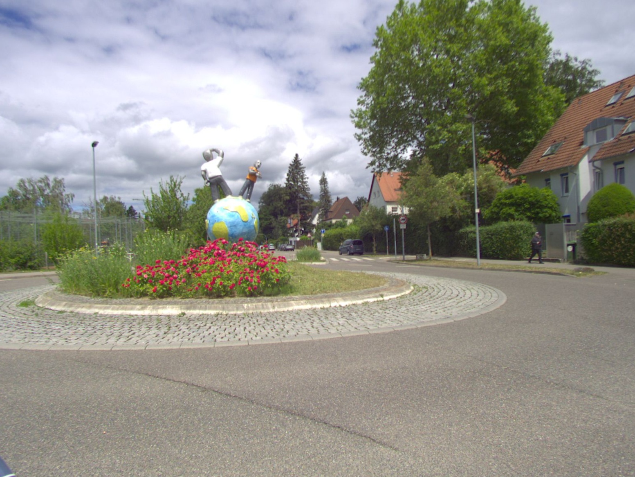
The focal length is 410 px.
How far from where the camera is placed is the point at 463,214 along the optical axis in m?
30.7

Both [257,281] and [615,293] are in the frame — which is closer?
[257,281]

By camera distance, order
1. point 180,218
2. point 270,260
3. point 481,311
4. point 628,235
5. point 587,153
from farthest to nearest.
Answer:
point 180,218 → point 587,153 → point 628,235 → point 270,260 → point 481,311

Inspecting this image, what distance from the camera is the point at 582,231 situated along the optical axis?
69.7 feet

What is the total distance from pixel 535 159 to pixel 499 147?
6792mm

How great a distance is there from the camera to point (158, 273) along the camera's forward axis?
9.50 meters

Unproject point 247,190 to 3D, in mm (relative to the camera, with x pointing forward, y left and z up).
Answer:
(14286, 2499, 1644)

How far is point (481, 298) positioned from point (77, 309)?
9421 millimetres

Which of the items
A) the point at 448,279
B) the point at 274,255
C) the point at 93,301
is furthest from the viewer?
the point at 448,279

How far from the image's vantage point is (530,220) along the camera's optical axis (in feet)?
89.3

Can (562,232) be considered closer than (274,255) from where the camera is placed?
No

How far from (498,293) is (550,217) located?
18.3 metres

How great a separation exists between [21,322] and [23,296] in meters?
5.46

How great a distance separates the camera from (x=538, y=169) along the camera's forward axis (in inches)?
1157

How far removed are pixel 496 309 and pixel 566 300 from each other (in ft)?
7.81

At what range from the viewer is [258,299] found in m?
8.96

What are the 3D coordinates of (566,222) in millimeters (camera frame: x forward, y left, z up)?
(28050, -16519, 1050)

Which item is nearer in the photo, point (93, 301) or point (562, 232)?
point (93, 301)

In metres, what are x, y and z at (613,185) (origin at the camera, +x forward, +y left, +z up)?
(20.54, -14.32, 2.49)

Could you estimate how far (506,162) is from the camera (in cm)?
3843

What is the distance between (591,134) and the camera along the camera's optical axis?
88.2 ft

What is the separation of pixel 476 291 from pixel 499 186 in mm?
21130

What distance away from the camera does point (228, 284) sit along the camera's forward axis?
915cm
